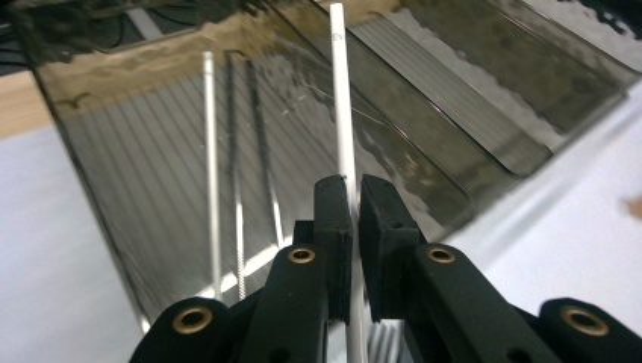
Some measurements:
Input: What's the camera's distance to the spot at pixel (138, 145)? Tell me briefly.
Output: Looks like 24.5 cm.
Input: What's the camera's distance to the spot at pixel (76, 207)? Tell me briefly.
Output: Looks like 21.5 cm.
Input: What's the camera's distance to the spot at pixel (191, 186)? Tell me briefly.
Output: Looks like 23.2 cm.
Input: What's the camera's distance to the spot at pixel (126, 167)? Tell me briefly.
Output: Looks like 23.3 cm.
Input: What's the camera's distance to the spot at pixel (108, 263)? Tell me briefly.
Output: Looks like 19.9 cm.
